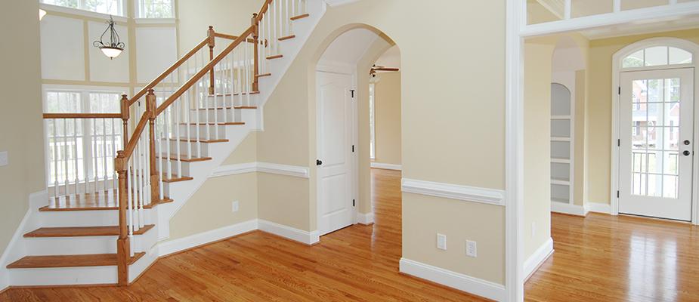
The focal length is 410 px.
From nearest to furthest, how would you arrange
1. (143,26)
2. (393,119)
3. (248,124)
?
(248,124) → (143,26) → (393,119)

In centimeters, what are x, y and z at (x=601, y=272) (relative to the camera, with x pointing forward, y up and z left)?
(383, -114, -235)

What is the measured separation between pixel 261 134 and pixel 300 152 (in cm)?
72

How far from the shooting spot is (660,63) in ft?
18.5

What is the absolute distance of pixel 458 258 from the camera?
3.50m

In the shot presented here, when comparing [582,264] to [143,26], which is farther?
[143,26]

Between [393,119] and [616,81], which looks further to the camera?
[393,119]

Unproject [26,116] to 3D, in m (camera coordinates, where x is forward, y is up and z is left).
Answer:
(3.93, 0.33, 3.08)

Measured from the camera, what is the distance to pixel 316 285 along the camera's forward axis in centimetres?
362

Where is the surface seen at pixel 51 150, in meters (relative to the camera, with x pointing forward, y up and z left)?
(7.20, 0.01, 5.23)

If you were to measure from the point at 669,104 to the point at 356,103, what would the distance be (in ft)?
14.0

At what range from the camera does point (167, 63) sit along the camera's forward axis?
327 inches

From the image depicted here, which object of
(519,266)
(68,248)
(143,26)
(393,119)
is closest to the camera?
(519,266)

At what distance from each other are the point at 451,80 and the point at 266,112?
8.45 feet

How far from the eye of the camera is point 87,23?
25.1 ft

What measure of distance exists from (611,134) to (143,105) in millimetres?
8172

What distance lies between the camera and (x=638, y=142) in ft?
19.2

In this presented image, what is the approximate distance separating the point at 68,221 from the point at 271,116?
2384mm

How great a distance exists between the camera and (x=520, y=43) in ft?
10.1

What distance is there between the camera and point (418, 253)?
12.4 feet

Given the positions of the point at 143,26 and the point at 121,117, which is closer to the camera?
the point at 121,117

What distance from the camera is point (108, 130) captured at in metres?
8.34

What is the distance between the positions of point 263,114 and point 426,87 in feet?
7.83
